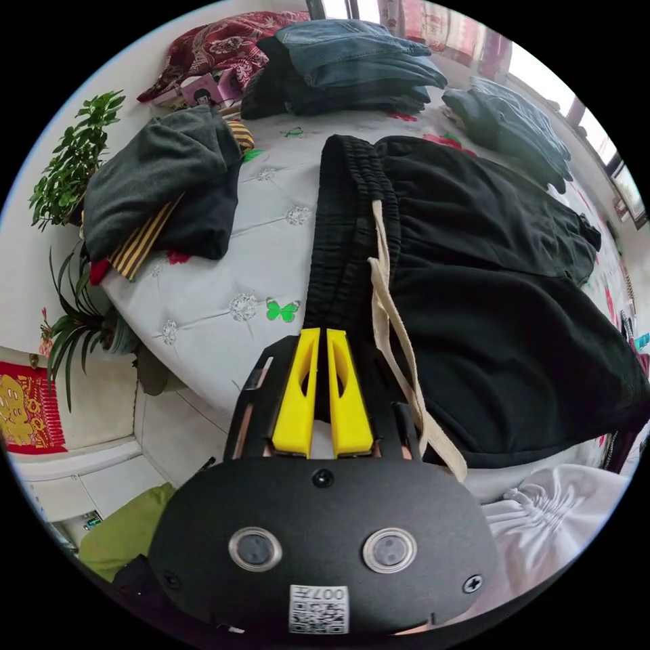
Along the camera's viewing axis, the surface at (298, 250) is 7.9 in out.
Along the camera's viewing axis, the surface at (350, 416) is 2.8 in out.
Along the camera's viewing axis, the surface at (291, 273) is 7.7 in out.
Along the camera's viewing axis, the surface at (304, 188) is 8.6 in out.
